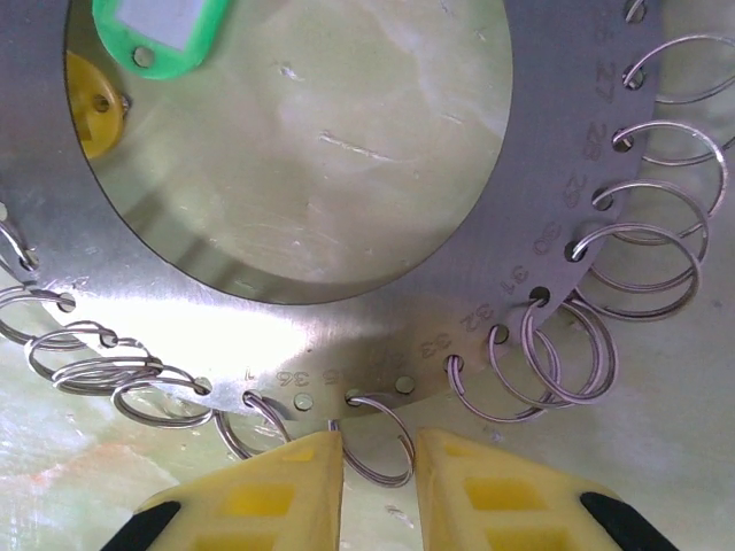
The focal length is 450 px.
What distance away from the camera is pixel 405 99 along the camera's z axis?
3.57 inches

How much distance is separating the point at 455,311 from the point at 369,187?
3.2cm

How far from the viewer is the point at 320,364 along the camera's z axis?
97 mm

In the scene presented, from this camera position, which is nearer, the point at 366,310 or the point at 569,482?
the point at 569,482

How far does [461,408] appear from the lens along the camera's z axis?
103mm

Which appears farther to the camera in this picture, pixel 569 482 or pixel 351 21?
pixel 351 21

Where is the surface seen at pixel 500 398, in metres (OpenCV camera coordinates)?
(0.029, 0.028, 0.102)

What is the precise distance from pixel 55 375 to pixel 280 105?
87mm

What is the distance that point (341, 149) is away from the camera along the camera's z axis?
9.4 centimetres

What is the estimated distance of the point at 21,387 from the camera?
11.4 centimetres

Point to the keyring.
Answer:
(267, 410)

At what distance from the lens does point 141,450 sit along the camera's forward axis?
0.374 ft

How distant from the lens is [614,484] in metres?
0.10

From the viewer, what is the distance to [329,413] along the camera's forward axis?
10.0 cm

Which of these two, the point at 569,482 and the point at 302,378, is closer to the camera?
the point at 569,482

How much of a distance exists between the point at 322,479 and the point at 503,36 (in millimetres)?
87

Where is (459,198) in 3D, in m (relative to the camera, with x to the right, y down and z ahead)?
(0.019, -0.016, 0.094)

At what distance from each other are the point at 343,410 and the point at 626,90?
0.288ft
